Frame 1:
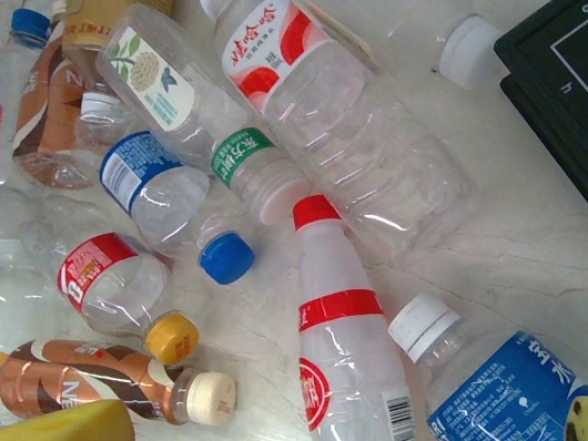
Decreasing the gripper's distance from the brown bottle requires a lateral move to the left.
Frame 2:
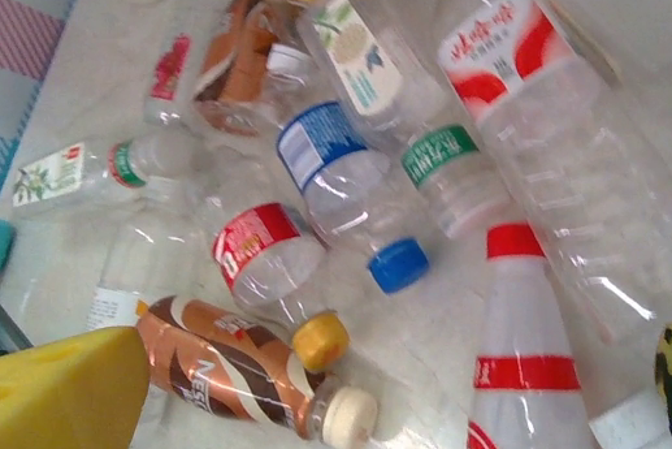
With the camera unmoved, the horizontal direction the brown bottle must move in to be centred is right.
